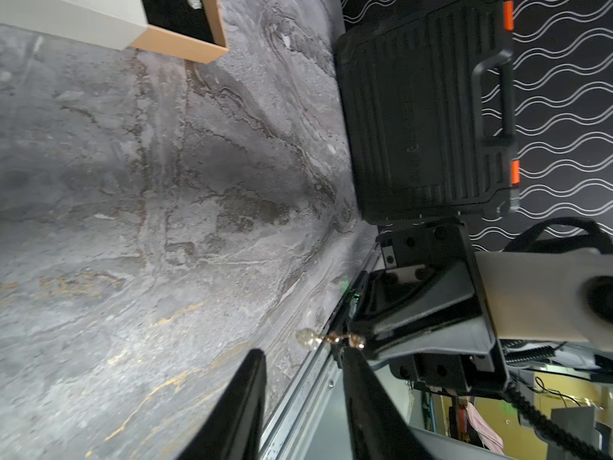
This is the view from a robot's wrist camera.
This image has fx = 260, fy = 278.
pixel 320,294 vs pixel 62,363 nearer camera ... pixel 62,363
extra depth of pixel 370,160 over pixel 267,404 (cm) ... 23.9
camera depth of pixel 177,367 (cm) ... 20.2
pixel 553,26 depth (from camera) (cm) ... 44.8
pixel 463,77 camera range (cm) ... 40.8
